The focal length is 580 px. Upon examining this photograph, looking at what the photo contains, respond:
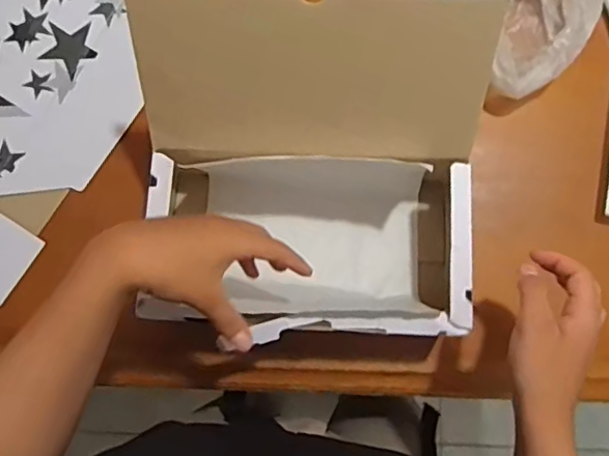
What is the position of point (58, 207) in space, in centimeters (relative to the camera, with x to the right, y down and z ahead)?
(-26.1, -2.3, 60.8)

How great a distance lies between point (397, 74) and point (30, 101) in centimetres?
39.7

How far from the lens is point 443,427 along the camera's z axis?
132.6cm

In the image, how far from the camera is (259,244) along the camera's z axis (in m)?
0.43

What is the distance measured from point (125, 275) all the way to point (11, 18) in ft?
1.30

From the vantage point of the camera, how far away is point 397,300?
1.881 feet

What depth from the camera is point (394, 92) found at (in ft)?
1.54

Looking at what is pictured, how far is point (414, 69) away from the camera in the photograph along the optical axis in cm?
45.6

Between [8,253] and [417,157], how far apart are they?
428mm

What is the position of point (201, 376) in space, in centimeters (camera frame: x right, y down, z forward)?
(-10.3, 14.6, 58.9)

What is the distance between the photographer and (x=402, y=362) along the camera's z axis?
1.919 feet

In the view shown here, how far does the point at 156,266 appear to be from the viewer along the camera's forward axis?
370mm

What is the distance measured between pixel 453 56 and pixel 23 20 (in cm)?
45.5

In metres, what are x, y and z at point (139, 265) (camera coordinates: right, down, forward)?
(-0.105, 0.023, 0.367)

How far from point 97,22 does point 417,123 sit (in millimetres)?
376

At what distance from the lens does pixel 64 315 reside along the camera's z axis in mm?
365

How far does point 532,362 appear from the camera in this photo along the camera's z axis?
16.23 inches
